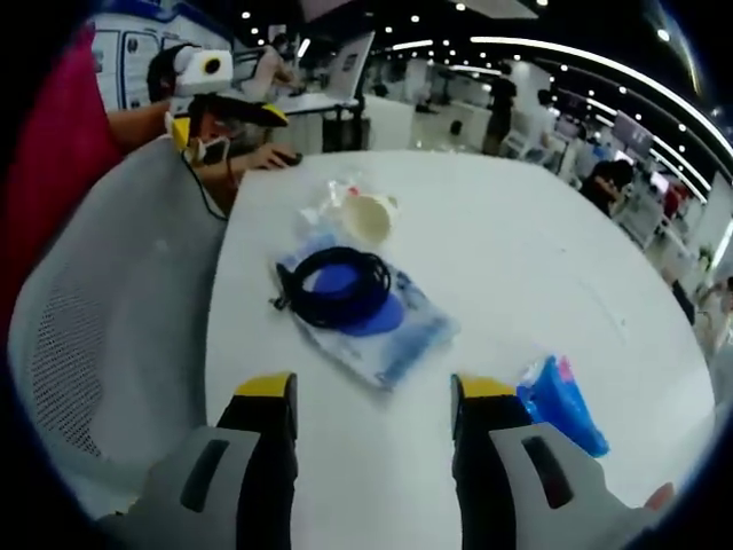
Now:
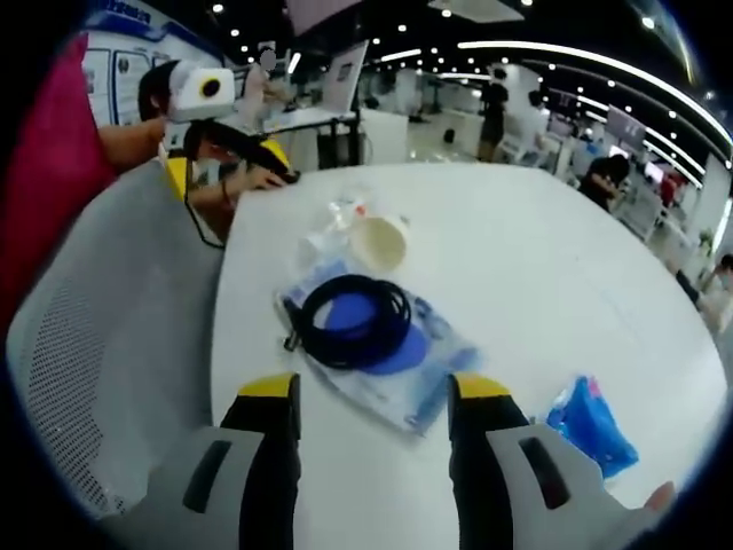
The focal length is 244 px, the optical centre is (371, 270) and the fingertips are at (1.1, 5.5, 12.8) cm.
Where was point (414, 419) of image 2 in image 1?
[383, 376]
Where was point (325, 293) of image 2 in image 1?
[315, 263]
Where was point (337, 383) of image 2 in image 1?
[318, 340]
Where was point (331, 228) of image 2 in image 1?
[326, 206]
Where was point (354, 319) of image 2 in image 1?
[339, 285]
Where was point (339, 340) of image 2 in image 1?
[324, 302]
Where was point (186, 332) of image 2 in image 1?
[187, 292]
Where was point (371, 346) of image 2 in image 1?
[352, 309]
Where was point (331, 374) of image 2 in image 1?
[314, 332]
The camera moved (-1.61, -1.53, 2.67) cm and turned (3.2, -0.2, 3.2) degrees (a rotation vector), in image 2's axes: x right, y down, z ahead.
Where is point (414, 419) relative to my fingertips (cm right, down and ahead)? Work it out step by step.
Match in image 1: (383, 376)
Lens distortion: too large to triangulate
Depth by eye: about 15.8 cm
Right of the camera: about 3.2 cm
Down from the camera: about 11.4 cm
Offset = (right, down, depth) - fingertips = (3.2, 11.4, 15.8) - (1.1, 5.5, 12.8) = (2.1, 5.9, 3.0) cm
Between the fingers? no
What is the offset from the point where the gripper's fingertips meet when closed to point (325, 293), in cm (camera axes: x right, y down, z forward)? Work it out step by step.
Match in image 1: (315, 263)
Lens distortion: too large to triangulate
Depth by eye: about 25.9 cm
Right of the camera = (x - centre x) * depth / focal length = (325 - 371) * 25.9 / 244 = -4.9 cm
Down from the camera = (y - centre y) * depth / focal length = (293 - 270) * 25.9 / 244 = 2.4 cm
Offset = (right, down, depth) - fingertips = (-4.9, 2.4, 25.9) - (1.1, 5.5, 12.8) = (-6.0, -3.1, 13.1) cm
Between the fingers? no
